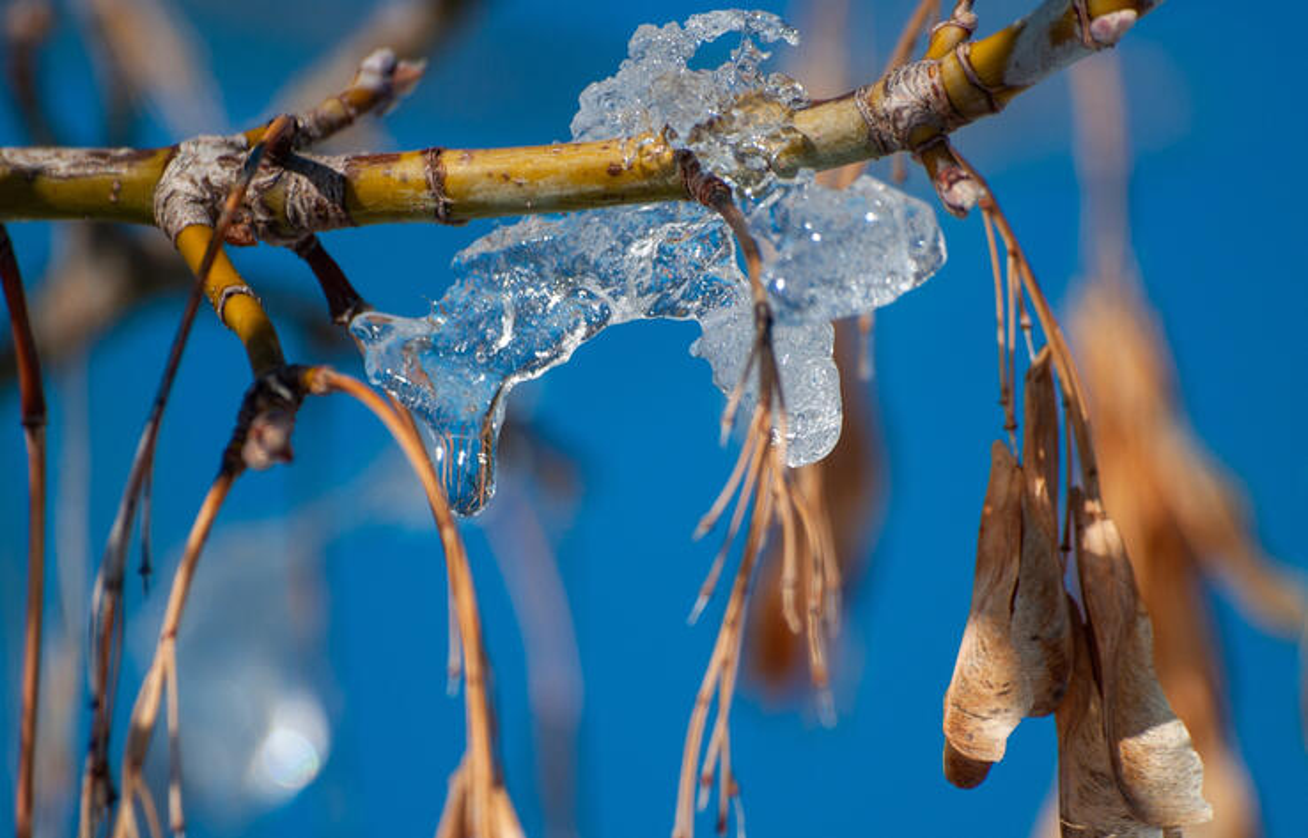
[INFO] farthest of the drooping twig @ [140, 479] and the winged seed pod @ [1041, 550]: The winged seed pod.
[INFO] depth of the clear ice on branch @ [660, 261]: 15.4 cm.
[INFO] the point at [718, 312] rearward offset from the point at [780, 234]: 2.4 cm.
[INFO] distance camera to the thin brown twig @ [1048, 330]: 13.4 cm.
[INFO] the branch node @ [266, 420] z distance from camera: 12.4 cm.
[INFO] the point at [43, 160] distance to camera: 15.4 cm.
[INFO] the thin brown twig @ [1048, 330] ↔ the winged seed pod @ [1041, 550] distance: 2.0 cm.
